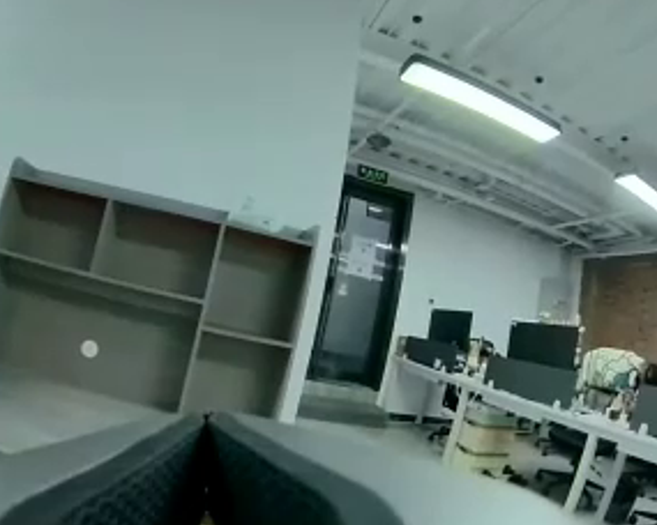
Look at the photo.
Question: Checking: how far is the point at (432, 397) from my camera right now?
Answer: 4072 mm

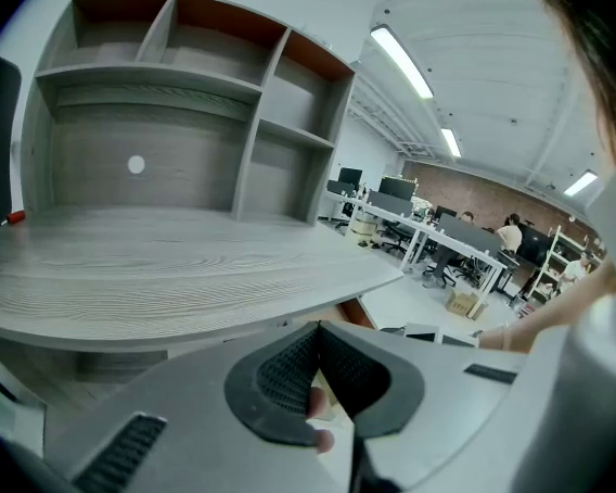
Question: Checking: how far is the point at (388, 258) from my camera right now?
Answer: 2665 mm

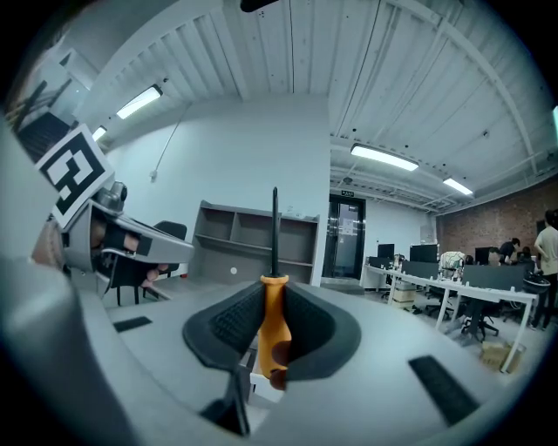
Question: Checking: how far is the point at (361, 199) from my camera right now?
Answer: 3506 mm

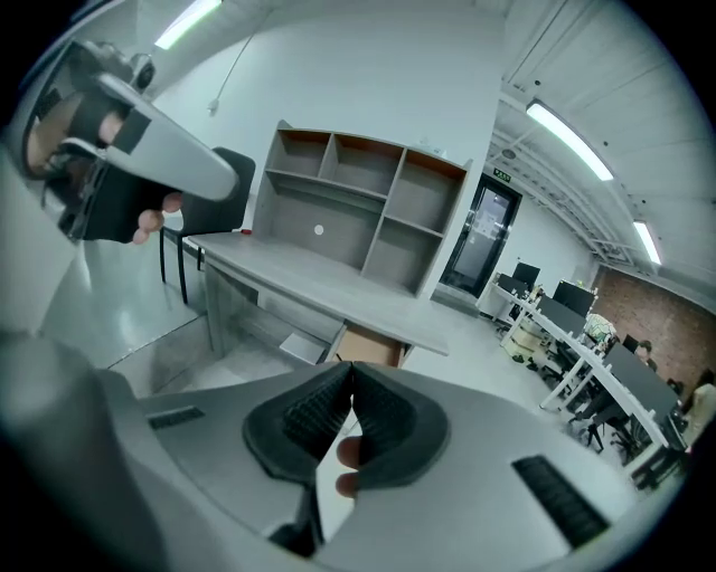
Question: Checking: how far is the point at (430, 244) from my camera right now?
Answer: 730 mm

